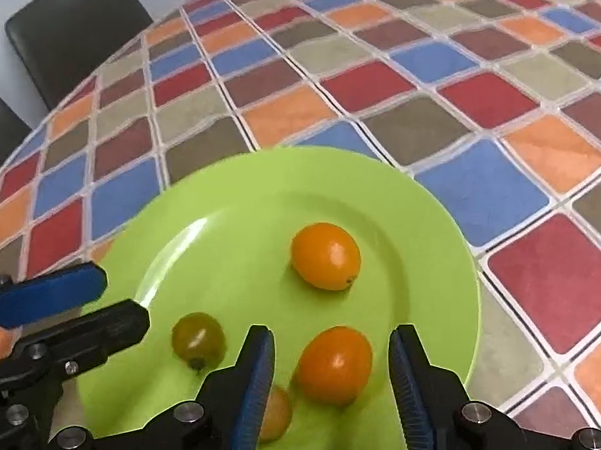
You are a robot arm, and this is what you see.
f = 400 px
Does a tool sliding straight from the greenish tomato at (198, 336) to the orange tomato at (333, 365) move toward the image's left edge? -> no
If y counts upward from the bottom of the image, does max(y of the small brownish fruit at (279, 415), y of the greenish tomato at (198, 336)) equal the y of the small brownish fruit at (279, 415)? -> no
For a person facing the camera, which one is on their left, the orange tomato at (333, 365) or the greenish tomato at (198, 336)? -> the orange tomato
